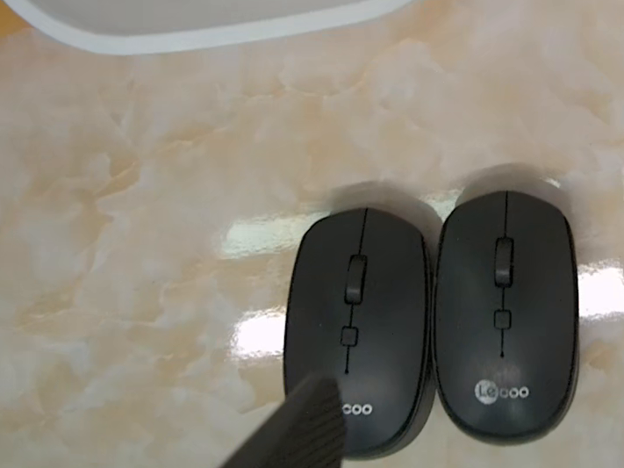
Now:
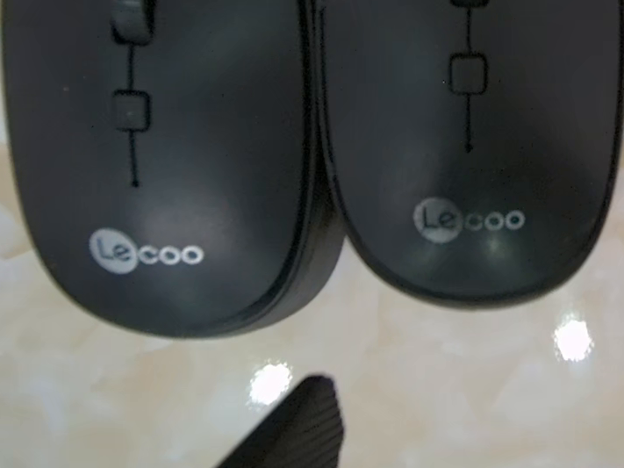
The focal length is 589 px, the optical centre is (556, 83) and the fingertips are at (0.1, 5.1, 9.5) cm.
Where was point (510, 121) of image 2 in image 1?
[522, 342]
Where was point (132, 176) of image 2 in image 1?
[346, 368]
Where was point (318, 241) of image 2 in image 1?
[424, 404]
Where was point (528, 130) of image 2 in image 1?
[530, 346]
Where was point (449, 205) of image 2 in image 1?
[492, 384]
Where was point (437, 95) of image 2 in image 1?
[488, 329]
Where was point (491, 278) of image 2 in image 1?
[512, 424]
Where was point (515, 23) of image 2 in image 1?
[525, 295]
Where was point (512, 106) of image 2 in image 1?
[523, 335]
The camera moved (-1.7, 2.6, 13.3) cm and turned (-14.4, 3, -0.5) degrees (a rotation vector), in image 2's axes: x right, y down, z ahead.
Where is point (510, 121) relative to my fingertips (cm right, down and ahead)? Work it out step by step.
In image 1: (522, 342)
Lens distortion: small, but non-square pixels can throw off triangulation
Depth by eye ≈ 10.6 cm
Right of the camera = (x − centre x) × depth / focal length = (510 − 556) × 10.6 / 589 = -0.8 cm
Down from the camera = (y − centre y) × depth / focal length = (121 − 83) × 10.6 / 589 = 0.7 cm
Offset = (right, down, depth) − fingertips = (-0.8, 0.7, 10.6) − (0.1, 5.1, 9.5) = (-0.9, -4.4, 1.1) cm
Between the fingers? no
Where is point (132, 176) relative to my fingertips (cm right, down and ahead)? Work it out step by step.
In image 1: (346, 368)
Lens distortion: small
Without the rotation = (346, 368) rotated by (14.4, -3, 0.5) degrees = (328, 204)
Parallax in x = 328 − 132 = 196 px
Pixels from centre = 328 − 556 = -228 px
Depth = (focal length × move right − pixels from centre × move ahead) / parallax = (589 × (-1.7) − (-228) × 13.3) / 196 = (-1001.3 − (-3032.4)) / 196 = 2031.1 / 196 = 10.4 cm
Right of the camera = (x − centre x) × depth / focal length = (132 − 556) × 10.4 / 589 = -7.5 cm
Down from the camera = (y − centre y) × depth / focal length = (176 − 83) × 10.4 / 589 = 1.6 cm
Offset = (right, down, depth) − fingertips = (-7.5, 1.6, 10.4) − (0.1, 5.1, 9.5) = (-7.6, -3.5, 0.9) cm
Between the fingers? no
